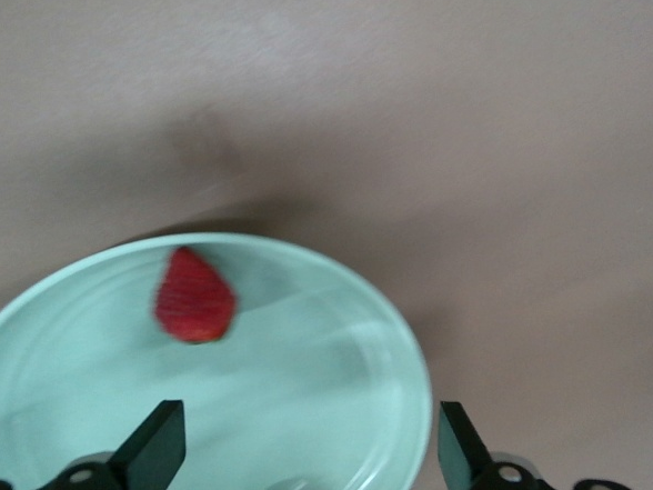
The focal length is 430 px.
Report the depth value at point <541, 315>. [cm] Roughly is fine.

23

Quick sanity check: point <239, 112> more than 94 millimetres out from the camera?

Yep.

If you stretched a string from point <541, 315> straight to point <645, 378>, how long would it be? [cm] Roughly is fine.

10

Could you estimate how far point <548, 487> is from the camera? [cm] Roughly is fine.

10

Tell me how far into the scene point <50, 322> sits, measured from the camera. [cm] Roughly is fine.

17

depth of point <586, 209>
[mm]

217

